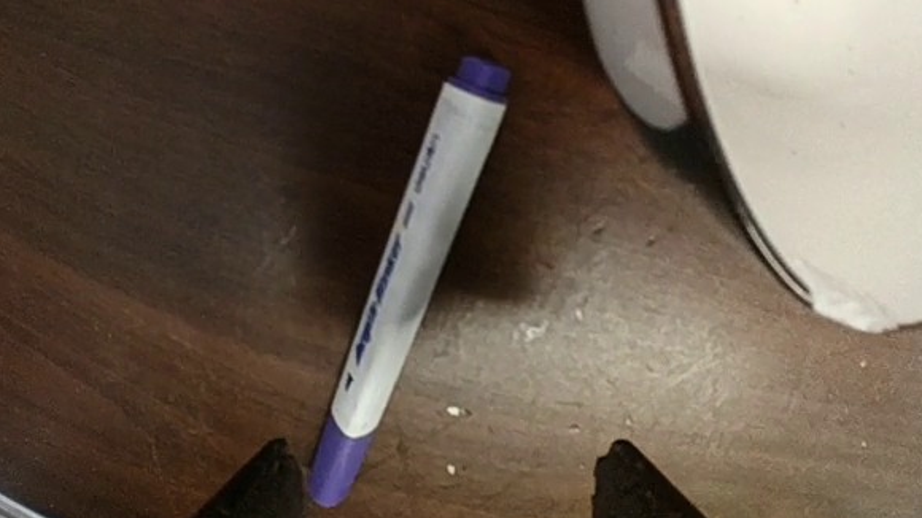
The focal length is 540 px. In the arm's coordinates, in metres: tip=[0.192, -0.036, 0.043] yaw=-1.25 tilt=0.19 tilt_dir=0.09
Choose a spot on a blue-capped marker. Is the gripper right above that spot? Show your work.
Blue-capped marker: at (469, 110)
Where the gripper would land: (441, 365)
Error right in the image ≈ 0.005 m
Error up in the image ≈ 0.065 m
Image right, in the arm's axes = (cos(yaw), sin(yaw)) = (cos(-1.25), sin(-1.25)) = (0.315, -0.949)
Image up, in the arm's axes = (-sin(yaw), cos(yaw)) = (0.949, 0.315)
Move = error right × image right + error up × image up = 0.005 × (0.315, -0.949) + 0.065 × (0.949, 0.315) = (0.063, 0.016) m
Target = tip + move = (0.192, -0.036) + (0.063, 0.016) = (0.255, -0.020) m
Length of the move = √(0.063² + 0.016²) = 0.065 m
Lined up (within 0.02 m)? 0.065 ≥ 0.02, so no
